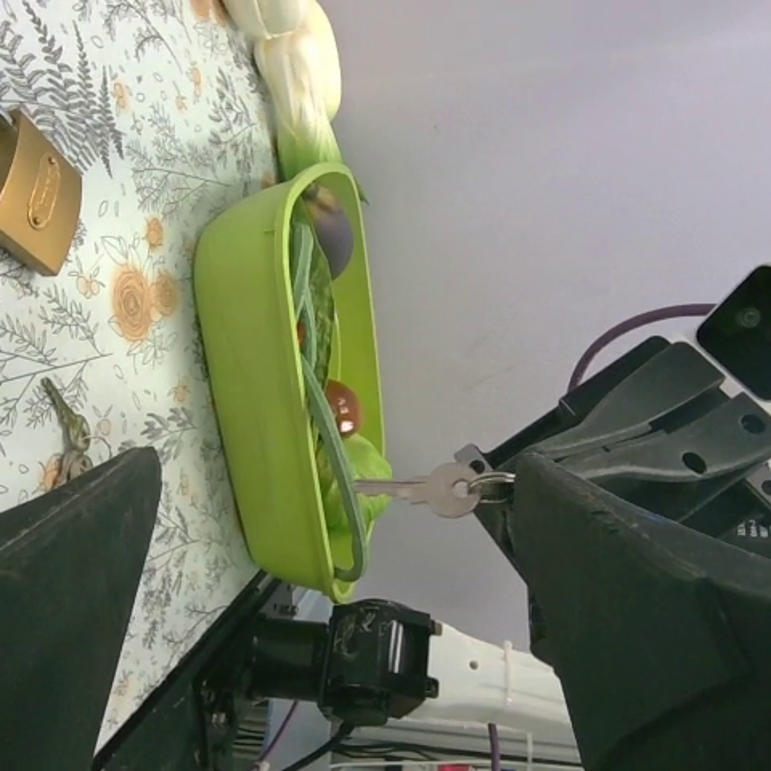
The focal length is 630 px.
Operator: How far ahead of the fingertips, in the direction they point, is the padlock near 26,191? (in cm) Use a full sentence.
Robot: Counting only the direction the gripper points, the padlock near 26,191 is ahead of the jaw tips by 15.3 cm.
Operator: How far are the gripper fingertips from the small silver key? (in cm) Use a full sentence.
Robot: The small silver key sits 3.2 cm from the gripper's fingertips.
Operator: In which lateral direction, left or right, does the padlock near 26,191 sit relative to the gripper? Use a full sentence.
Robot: Horizontally, the padlock near 26,191 is offset from the gripper to the left.
